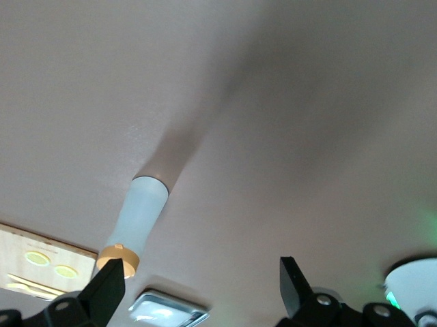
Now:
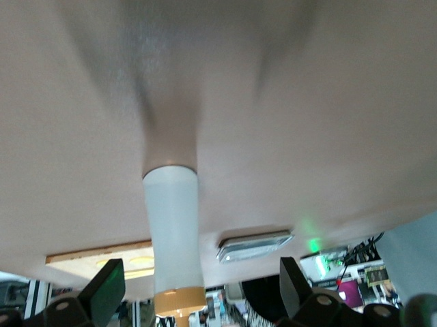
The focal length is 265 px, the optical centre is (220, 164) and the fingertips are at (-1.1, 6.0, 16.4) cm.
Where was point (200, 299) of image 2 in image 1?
[135, 264]
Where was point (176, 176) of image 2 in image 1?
[155, 189]
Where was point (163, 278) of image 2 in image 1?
[117, 238]
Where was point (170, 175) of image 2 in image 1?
[152, 186]
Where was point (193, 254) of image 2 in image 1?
[143, 237]
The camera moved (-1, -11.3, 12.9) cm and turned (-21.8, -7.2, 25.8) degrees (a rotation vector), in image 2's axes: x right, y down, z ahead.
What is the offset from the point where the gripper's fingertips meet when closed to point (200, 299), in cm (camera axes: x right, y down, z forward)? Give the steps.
Match in image 1: (135, 264)
Lens distortion: small
With the camera's turn undone = (135, 264) rotated by (21.8, 7.2, -25.8) degrees = (200, 178)
Parallax in y = 178 - 299 = -121 px
Pixels from centre = 178 - 164 = 14 px
Depth = (focal length * move down - pixels from centre * move ahead) / parallax = (265 * (-11.3) - 14 * 12.9) / (-121) = (-2994.5 - 180.6) / (-121) = -3175.1 / (-121) = 26.2 cm
Right of the camera: about -2.0 cm
Down from the camera: about 13.5 cm
From the fingertips = (right, down, depth) - fingertips = (-2.0, 13.5, 26.2) - (-1.1, 6.0, 16.4) = (-0.9, 7.5, 9.8) cm
Would closing now pinch that exact spot? no
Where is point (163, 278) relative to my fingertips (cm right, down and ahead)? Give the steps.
Match in image 1: (117, 238)
Lens distortion: small
With the camera's turn undone = (117, 238) rotated by (21.8, 7.2, -25.8) degrees = (174, 165)
Parallax in y = 165 - 278 = -113 px
Pixels from centre = 165 - 164 = 1 px
Depth = (focal length * move down - pixels from centre * move ahead) / parallax = (265 * (-11.3) - 1 * 12.9) / (-113) = (-2994.5 - 12.9) / (-113) = -3007.4 / (-113) = 26.6 cm
Right of the camera = (x - centre x) * depth / focal length = (163 - 220) * 26.6 / 265 = -5.7 cm
Down from the camera = (y - centre y) * depth / focal length = (278 - 164) * 26.6 / 265 = 11.4 cm
From the fingertips = (right, down, depth) - fingertips = (-5.7, 11.4, 26.6) - (-1.1, 6.0, 16.4) = (-4.6, 5.4, 10.2) cm
Would closing now pinch that exact spot? no
